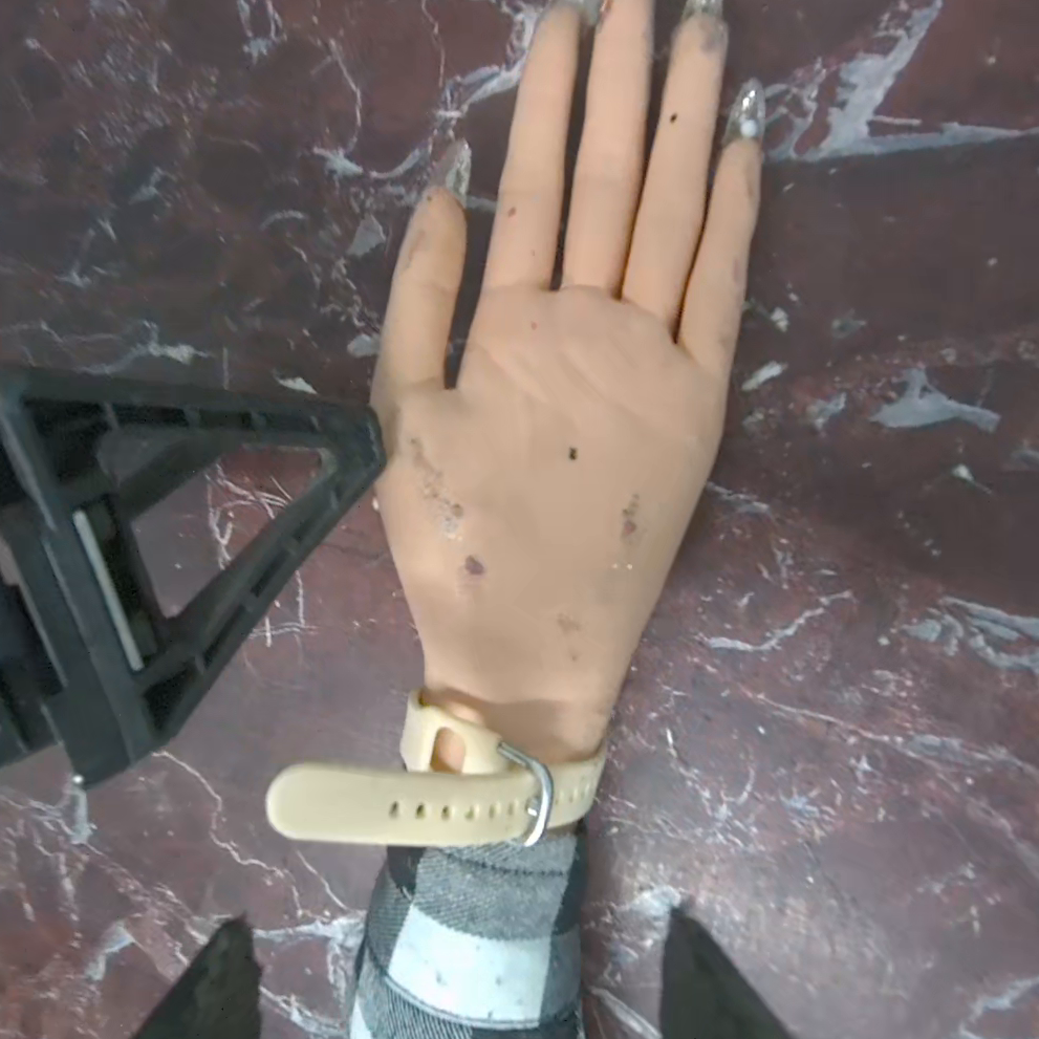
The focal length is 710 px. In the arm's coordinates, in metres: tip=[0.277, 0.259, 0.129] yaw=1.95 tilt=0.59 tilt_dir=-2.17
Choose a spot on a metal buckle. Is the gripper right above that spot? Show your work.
Metal buckle: pixel (537, 800)
Spot straight below the gripper: (571, 789)
Offset right in the picture ≈ -0.006 m
Offset up in the picture ≈ -0.001 m
Picture right, in the arm's axes = (cos(yaw), sin(yaw)) = (cos(1.95), sin(1.95)) = (-0.370, 0.929)
Picture up, in the arm's axes = (-sin(yaw), cos(yaw)) = (-0.929, -0.370)
Move = offset right × picture right + offset up × picture up = -0.006 × (-0.370, 0.929) + (-0.001) × (-0.929, -0.370) = (0.003, -0.005) m
Target = tip + move = (0.277, 0.259) + (0.003, -0.005) = (0.280, 0.254) m
Length of the move = √(0.003² + (-0.005)²) = 0.006 m
Lined up (within 0.02 m)? 0.006 < 0.02, so yes
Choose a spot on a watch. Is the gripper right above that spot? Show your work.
Watch: pixel (437, 800)
Spot straight below the gripper: (571, 789)
Offset right in the picture ≈ -0.021 m
Offset up in the picture ≈ 0.003 m
Picture right, in the arm's axes = (cos(yaw), sin(yaw)) = (cos(1.95), sin(1.95)) = (-0.370, 0.929)
Picture up, in the arm's axes = (-sin(yaw), cos(yaw)) = (-0.929, -0.370)
Move = offset right × picture right + offset up × picture up = -0.021 × (-0.370, 0.929) + 0.003 × (-0.929, -0.370) = (0.005, -0.021) m
Target = tip + move = (0.277, 0.259) + (0.005, -0.021) = (0.282, 0.238) m
Length of the move = √(0.005² + (-0.021)²) = 0.022 m
Lined up (within 0.02 m)? 0.022 ≥ 0.02, so no
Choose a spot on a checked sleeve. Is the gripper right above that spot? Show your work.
Checked sleeve: pixel (479, 1020)
Spot straight below the gripper: (571, 789)
Offset right in the picture ≈ -0.018 m
Offset up in the picture ≈ -0.048 m
Picture right, in the arm's axes = (cos(yaw), sin(yaw)) = (cos(1.95), sin(1.95)) = (-0.370, 0.929)
Picture up, in the arm's axes = (-sin(yaw), cos(yaw)) = (-0.929, -0.370)
Move = offset right × picture right + offset up × picture up = -0.018 × (-0.370, 0.929) + (-0.048) × (-0.929, -0.370) = (0.051, 0.001) m
Target = tip + move = (0.277, 0.259) + (0.051, 0.001) = (0.328, 0.260) m
Length of the move = √(0.051² + 0.001²) = 0.051 m
Lined up (within 0.02 m)? 0.051 ≥ 0.02, so no
